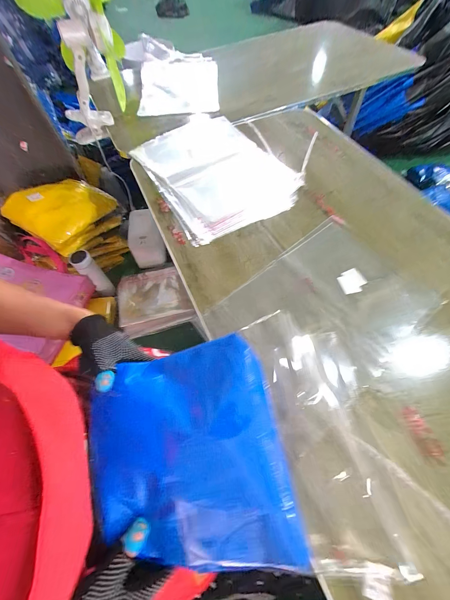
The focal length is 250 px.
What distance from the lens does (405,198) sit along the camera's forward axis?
58.8 cm

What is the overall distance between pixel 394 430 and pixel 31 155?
1.222 metres

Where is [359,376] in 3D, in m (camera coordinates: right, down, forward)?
(0.208, 0.118, 0.384)

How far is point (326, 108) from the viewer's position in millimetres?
1247

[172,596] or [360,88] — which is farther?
[360,88]

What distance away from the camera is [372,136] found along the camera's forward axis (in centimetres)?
137.8

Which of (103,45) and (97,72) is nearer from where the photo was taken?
(103,45)

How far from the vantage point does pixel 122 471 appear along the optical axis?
10.92 inches

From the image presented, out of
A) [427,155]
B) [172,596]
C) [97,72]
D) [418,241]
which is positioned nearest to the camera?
[172,596]

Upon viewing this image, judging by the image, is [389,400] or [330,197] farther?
[330,197]

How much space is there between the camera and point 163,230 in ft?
1.785

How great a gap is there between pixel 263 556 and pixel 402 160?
6.431ft

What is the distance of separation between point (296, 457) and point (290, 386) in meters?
0.089

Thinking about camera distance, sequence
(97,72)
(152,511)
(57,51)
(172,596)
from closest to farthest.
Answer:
(152,511) → (172,596) → (97,72) → (57,51)

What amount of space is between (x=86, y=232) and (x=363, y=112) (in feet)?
4.676

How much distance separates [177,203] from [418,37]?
1596 millimetres

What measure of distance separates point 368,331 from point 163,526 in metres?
0.395

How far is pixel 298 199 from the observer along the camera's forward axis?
595mm

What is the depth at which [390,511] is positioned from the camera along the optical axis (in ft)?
0.996

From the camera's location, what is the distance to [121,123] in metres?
0.866

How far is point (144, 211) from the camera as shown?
1.037m

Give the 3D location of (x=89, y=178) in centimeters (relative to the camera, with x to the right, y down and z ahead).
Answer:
(-57.8, -51.9, 106.0)

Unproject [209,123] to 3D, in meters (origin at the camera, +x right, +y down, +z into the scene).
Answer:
(-0.048, -0.550, 0.775)
